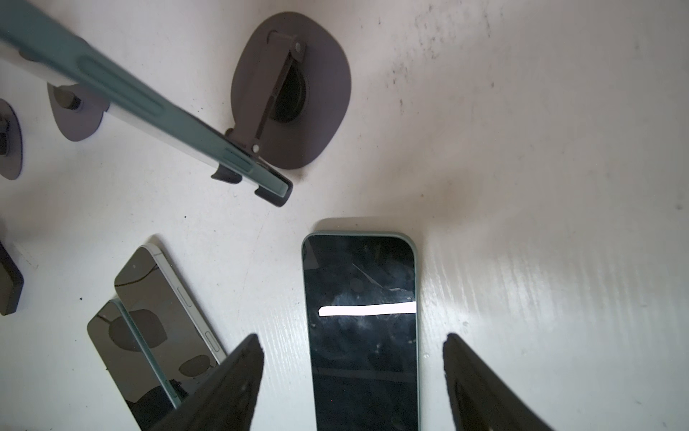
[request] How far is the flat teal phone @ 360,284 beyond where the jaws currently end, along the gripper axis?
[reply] Roughly 1.9 inches ahead of the tips.
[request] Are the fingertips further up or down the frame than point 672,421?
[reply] The fingertips are further up in the frame.
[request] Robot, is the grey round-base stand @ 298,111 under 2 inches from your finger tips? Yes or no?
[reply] no
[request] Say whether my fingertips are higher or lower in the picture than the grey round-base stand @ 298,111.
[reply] The fingertips are lower in the picture.
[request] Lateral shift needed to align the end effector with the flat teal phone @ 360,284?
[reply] Maybe 0.2 inches right.
